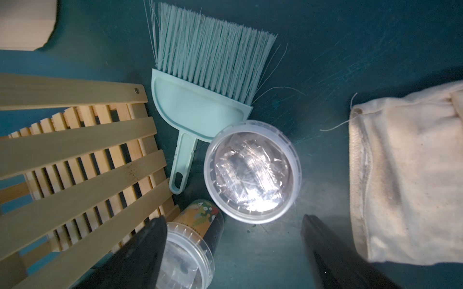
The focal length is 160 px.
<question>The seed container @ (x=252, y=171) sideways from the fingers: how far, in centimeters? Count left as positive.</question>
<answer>-1.4</answer>
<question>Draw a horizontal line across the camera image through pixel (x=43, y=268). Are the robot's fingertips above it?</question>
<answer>yes</answer>
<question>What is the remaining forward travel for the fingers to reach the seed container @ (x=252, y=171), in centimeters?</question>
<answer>2.9</answer>
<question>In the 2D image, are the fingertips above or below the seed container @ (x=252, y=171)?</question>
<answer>below</answer>
